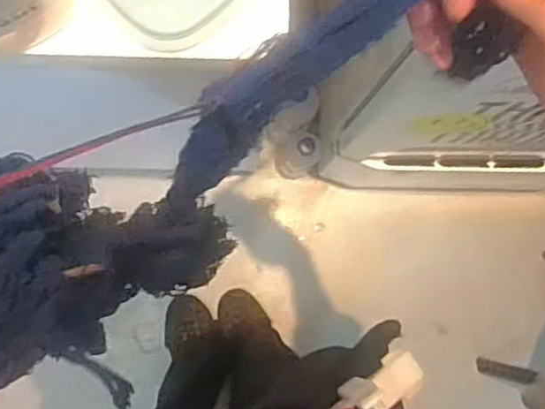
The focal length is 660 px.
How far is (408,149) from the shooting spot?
1186mm

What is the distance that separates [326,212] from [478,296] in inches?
14.33

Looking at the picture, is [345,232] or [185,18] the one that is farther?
[345,232]

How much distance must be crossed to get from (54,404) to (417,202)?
885 millimetres

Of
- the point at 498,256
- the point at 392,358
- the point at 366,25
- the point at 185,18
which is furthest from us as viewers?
the point at 498,256

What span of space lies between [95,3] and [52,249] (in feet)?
0.870

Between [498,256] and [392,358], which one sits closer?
[392,358]

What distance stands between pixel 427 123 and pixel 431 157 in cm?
34.1

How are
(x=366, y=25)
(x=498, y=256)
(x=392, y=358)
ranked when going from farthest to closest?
(x=498, y=256) → (x=392, y=358) → (x=366, y=25)

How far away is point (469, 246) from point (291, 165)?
413 mm

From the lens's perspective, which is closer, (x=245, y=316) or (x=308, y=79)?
(x=308, y=79)

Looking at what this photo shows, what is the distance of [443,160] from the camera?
1.210 m

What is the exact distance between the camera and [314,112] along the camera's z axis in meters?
1.366

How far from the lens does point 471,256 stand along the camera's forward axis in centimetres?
143.0

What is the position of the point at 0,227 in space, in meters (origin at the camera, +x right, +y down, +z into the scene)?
(-0.123, 0.010, 0.294)

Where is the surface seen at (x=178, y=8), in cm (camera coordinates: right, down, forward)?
(-7.8, -16.3, 53.8)

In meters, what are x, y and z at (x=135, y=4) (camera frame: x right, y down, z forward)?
(-0.113, -0.165, 0.533)

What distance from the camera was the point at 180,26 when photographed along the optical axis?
53.9cm

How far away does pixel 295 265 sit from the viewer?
1.453 meters

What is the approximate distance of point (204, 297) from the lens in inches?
56.78

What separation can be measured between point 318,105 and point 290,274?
375mm

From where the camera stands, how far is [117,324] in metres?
1.479

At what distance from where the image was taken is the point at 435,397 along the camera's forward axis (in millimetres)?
1503
